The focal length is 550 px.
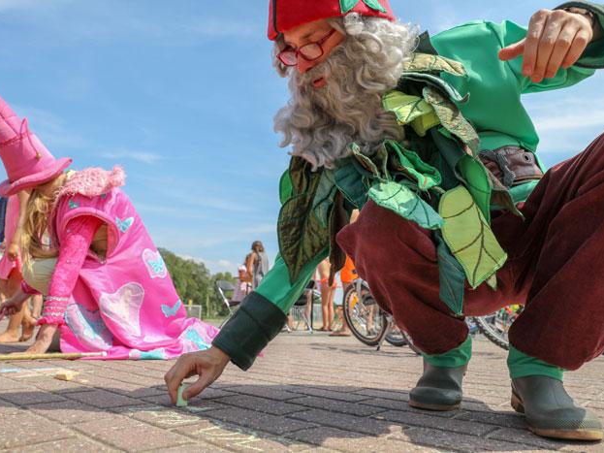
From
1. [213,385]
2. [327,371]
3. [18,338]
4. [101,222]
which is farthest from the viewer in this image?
[18,338]

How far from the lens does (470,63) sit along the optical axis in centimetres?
187

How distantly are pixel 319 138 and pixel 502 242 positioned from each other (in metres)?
0.72

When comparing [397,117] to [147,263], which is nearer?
[397,117]

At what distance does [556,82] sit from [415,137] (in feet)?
1.83

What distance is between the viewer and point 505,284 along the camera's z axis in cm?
192

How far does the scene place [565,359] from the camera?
1497mm

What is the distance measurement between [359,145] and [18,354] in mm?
2623

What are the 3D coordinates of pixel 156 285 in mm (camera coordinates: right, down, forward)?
(-1074, 437, 4031)

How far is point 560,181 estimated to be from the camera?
5.57ft

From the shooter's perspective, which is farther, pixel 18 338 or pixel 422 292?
pixel 18 338

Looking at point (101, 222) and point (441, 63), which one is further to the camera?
point (101, 222)

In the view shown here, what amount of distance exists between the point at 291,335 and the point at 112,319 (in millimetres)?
4992

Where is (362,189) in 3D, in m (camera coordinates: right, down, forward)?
(0.19, -0.12, 1.76)

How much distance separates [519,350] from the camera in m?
1.61

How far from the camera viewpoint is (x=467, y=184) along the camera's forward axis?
1608 mm

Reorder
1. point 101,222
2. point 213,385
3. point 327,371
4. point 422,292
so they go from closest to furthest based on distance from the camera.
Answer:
point 422,292
point 213,385
point 327,371
point 101,222

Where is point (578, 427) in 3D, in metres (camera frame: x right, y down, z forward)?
(0.72, 0.52, 1.43)

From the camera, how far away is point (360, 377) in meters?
3.04

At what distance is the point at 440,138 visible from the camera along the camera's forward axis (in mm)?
1687

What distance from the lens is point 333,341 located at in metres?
6.86

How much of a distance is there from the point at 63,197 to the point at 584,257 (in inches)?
140

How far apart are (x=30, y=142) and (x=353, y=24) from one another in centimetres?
322
